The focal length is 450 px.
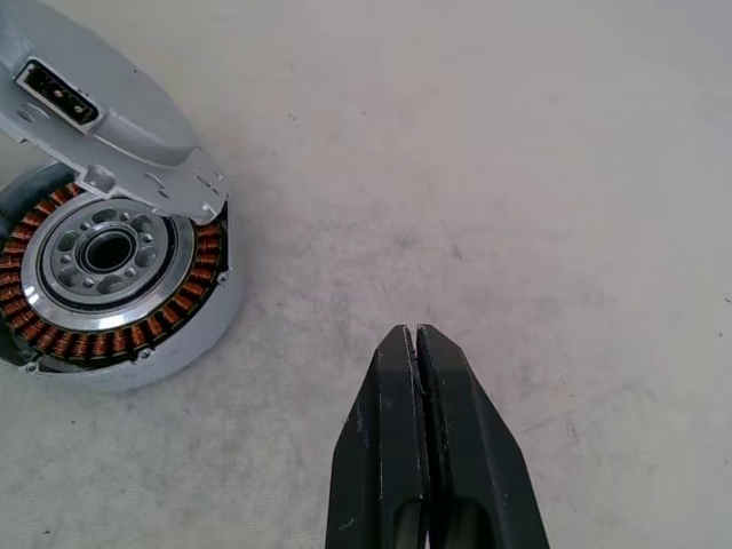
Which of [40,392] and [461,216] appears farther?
[461,216]

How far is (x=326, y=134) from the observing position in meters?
0.214

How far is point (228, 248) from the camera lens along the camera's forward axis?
0.160 meters

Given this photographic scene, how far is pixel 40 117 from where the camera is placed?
110mm

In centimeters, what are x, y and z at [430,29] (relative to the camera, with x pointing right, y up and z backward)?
(3.9, 13.6, -25.1)

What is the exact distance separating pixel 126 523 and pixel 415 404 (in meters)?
0.116

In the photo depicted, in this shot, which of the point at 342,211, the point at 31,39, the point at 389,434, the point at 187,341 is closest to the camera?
the point at 389,434

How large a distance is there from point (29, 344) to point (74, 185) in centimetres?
6.2

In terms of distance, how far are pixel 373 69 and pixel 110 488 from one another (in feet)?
0.708

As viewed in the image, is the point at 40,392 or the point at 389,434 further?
the point at 40,392

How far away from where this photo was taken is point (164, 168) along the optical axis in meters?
0.140

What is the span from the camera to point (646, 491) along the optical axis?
15.1 centimetres

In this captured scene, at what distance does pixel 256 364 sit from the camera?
0.161 meters

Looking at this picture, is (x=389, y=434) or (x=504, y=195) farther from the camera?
(x=504, y=195)

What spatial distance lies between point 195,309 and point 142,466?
53mm

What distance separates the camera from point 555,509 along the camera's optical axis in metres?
0.147

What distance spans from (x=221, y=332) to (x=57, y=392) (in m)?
0.058

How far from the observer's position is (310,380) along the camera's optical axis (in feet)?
0.525

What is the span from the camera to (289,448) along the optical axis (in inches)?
5.82

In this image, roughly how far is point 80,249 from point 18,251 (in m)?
0.021

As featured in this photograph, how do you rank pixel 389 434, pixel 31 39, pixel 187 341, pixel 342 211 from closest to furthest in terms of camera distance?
1. pixel 389 434
2. pixel 31 39
3. pixel 187 341
4. pixel 342 211

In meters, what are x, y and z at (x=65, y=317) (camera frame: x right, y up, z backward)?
(-0.095, -0.014, -0.145)

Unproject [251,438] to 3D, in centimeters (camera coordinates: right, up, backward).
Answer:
(-3.6, -5.4, -14.9)
